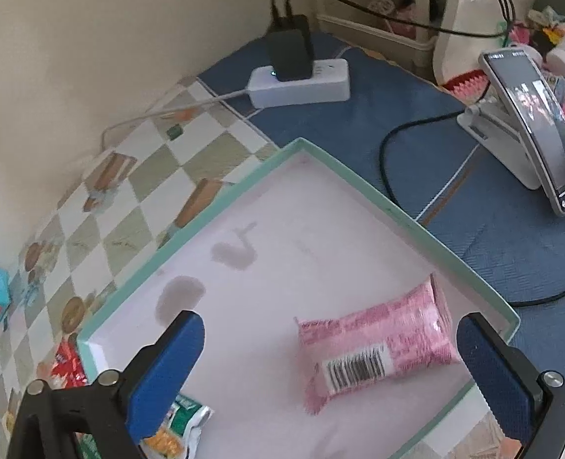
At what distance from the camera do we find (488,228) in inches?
8.08

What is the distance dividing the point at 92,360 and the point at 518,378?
0.311 metres

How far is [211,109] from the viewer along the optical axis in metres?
0.362

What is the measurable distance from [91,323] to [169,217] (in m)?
0.134

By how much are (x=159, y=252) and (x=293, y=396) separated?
158mm

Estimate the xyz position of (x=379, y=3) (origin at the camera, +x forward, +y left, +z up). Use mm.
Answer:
(426, -162, 420)

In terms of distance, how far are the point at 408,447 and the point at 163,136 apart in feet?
1.343

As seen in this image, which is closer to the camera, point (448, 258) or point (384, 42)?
point (448, 258)

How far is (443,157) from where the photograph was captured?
0.805 feet

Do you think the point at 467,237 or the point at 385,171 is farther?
the point at 385,171

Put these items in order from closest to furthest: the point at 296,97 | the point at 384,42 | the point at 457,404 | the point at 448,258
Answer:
the point at 457,404
the point at 448,258
the point at 296,97
the point at 384,42

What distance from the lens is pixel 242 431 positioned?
0.613 ft

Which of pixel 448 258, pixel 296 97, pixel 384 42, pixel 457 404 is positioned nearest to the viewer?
pixel 457 404

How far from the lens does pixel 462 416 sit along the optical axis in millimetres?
152

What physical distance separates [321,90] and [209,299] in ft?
0.785

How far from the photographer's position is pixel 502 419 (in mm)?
55

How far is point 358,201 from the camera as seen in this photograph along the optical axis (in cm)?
24.3

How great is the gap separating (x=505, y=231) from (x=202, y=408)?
0.902 feet

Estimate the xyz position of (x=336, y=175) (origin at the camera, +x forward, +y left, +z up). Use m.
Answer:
(0.247, -0.044, 0.045)

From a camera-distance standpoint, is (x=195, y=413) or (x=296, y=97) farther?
(x=296, y=97)

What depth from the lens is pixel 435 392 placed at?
0.539 ft

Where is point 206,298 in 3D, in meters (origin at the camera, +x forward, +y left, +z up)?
(0.243, 0.064, -0.057)

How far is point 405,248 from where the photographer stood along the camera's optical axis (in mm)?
215
